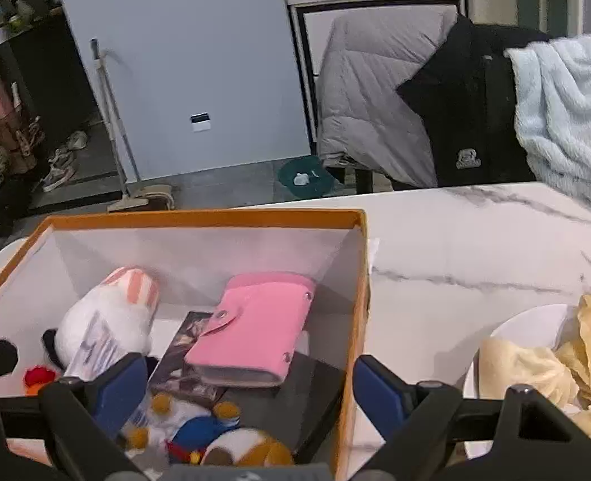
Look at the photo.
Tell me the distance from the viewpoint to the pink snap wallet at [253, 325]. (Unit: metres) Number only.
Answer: 0.303
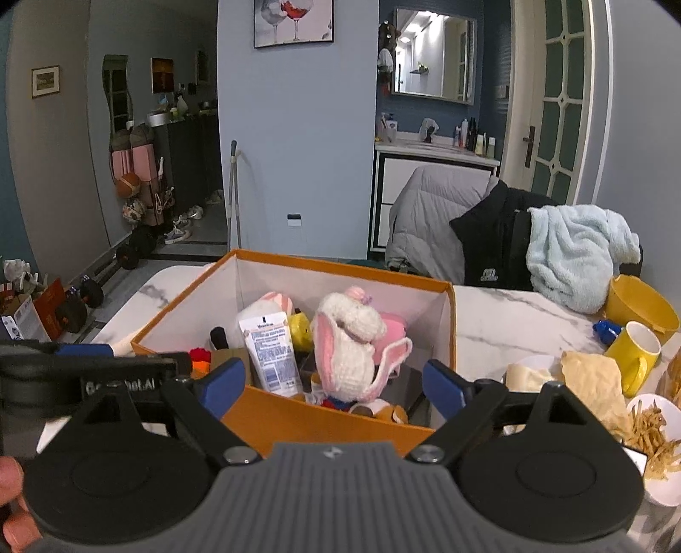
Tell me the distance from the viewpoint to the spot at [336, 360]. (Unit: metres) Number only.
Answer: 0.271
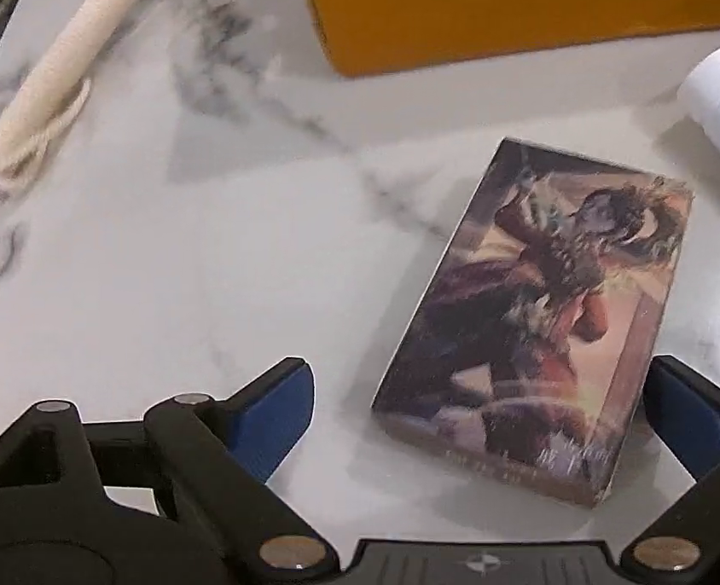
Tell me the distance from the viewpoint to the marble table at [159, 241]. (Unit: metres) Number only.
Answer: 0.217
